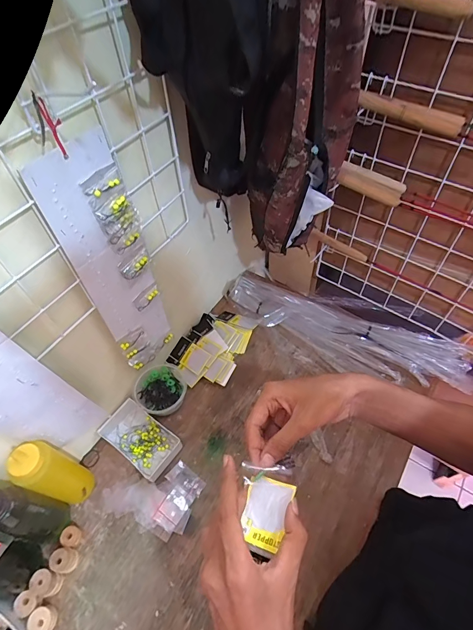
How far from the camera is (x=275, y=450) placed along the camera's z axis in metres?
0.360

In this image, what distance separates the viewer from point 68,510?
0.615m

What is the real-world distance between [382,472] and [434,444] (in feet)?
0.885

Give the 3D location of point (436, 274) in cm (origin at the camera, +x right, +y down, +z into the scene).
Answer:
(38.4, -7.8, 68.0)

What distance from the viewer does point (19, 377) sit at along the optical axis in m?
0.414

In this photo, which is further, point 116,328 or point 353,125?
point 116,328

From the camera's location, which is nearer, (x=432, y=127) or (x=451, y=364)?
(x=432, y=127)

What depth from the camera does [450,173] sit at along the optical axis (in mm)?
559

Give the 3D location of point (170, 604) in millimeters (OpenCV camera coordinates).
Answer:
(-98, 434, 532)

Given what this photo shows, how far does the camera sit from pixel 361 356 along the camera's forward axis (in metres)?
0.729

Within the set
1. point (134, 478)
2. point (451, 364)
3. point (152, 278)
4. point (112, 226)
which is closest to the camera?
point (112, 226)

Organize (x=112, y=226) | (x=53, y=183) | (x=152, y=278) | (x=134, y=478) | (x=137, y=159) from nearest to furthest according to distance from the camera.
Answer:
1. (x=53, y=183)
2. (x=112, y=226)
3. (x=137, y=159)
4. (x=152, y=278)
5. (x=134, y=478)

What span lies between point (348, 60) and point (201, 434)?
621 millimetres

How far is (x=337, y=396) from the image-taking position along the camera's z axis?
1.193 ft

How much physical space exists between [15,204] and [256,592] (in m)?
0.419

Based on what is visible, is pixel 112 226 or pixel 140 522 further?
pixel 140 522

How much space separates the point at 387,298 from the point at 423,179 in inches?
11.68

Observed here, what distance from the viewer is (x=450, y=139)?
0.496 m

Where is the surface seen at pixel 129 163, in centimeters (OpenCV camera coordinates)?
(-14.7, -20.9, 48.8)

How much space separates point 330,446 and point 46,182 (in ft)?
1.948

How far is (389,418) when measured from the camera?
391mm

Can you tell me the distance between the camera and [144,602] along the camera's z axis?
0.534m

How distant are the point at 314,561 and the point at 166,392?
0.369 metres
